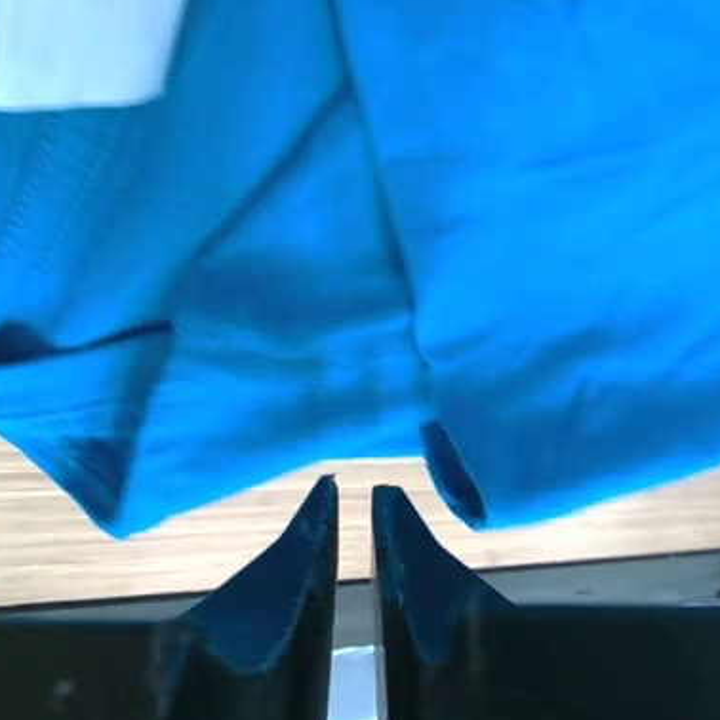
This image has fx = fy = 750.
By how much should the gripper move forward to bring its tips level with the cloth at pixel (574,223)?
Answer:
2.8 cm
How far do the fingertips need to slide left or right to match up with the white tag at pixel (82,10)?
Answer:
Left 2.9 cm
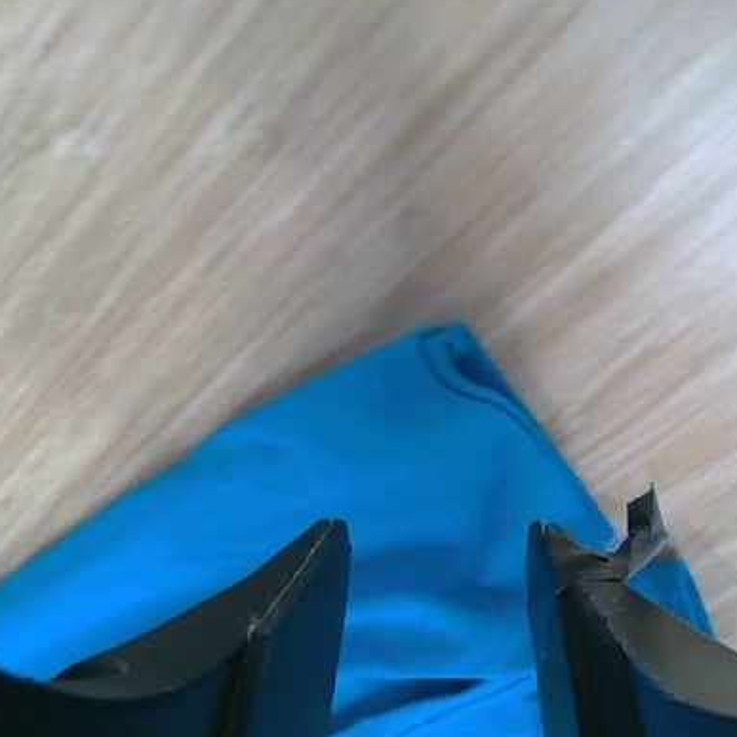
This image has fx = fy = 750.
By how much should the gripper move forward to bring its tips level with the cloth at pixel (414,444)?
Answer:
3.9 cm
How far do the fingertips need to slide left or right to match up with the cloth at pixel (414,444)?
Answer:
Left 0.6 cm
